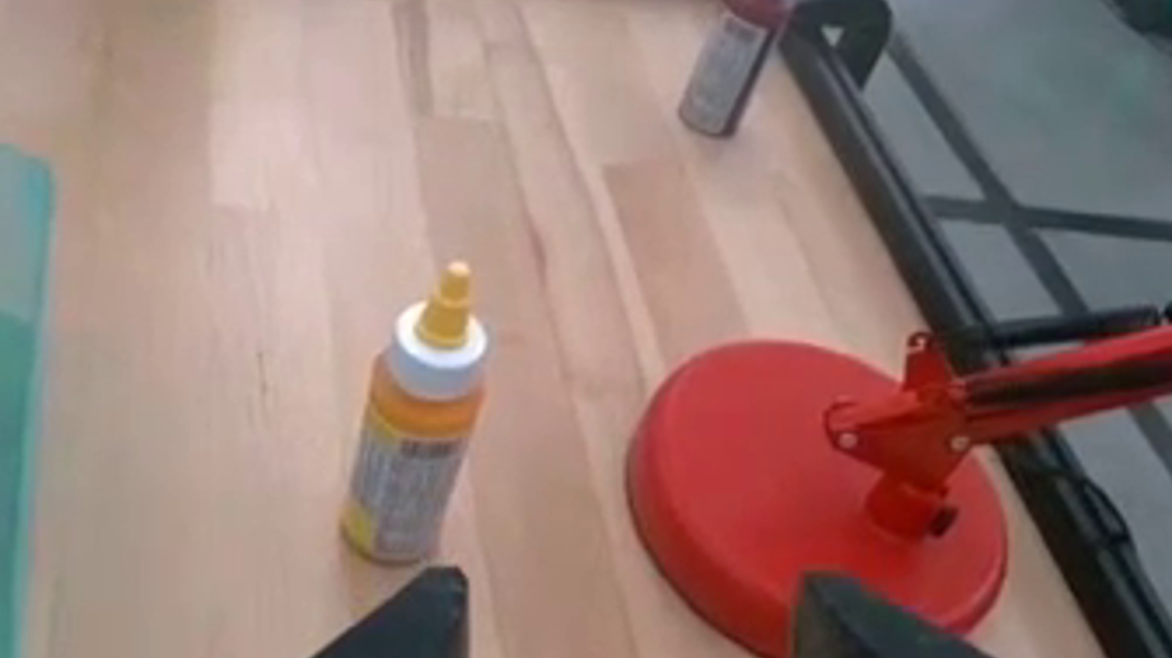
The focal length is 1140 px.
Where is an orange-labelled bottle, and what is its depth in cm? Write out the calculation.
Pixel: (411, 421)
Edge pixels: (368, 401), (474, 424)
Size in pixels = sqrt((474 - 368)^2 + (424 - 401)^2) = 108 px
True size ≈ 3.2 cm
Distance from the camera = focal length * true size / size in pixels = 1140 * 3.2 / 108 = 33.8 cm
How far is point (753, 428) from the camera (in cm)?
44.1
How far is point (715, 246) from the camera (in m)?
0.558
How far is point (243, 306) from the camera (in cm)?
45.2
